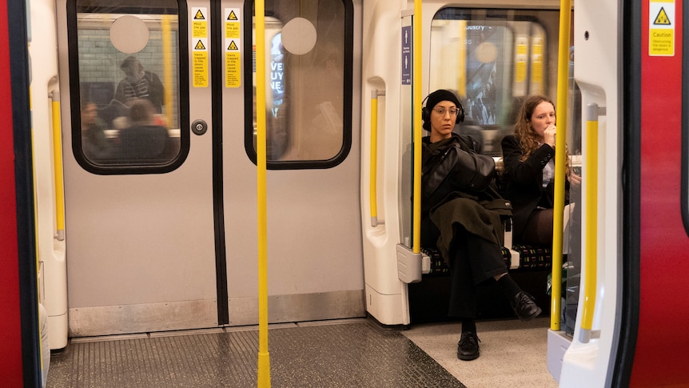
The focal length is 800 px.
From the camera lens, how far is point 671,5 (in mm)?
2168

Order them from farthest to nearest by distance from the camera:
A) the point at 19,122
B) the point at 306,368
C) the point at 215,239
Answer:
1. the point at 215,239
2. the point at 306,368
3. the point at 19,122

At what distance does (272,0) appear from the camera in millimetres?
4598

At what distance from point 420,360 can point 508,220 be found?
1005 millimetres

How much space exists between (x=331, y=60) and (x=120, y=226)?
1.56 m

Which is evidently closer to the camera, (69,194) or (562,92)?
(562,92)

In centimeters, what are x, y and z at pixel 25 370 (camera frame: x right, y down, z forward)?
(-79, 44, 199)

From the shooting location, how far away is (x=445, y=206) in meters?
4.39

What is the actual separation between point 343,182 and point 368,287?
2.13ft

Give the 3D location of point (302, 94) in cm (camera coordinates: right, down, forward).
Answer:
(-25, -59, 473)

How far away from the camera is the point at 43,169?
4020 mm

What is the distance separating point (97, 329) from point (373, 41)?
7.39 feet

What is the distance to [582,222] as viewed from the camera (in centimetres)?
238

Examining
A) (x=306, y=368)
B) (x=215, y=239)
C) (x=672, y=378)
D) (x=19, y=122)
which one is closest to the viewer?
(x=19, y=122)

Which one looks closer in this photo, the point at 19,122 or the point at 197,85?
the point at 19,122

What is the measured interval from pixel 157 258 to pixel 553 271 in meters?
2.68

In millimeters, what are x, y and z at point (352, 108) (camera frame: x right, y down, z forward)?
(51, -515, 4812)

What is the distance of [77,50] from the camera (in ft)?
14.3

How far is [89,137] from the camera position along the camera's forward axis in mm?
4438

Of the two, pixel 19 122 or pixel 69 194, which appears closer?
pixel 19 122

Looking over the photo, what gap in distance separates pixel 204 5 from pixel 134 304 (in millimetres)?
1738

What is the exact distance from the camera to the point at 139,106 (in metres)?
4.50

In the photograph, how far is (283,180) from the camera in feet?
15.5
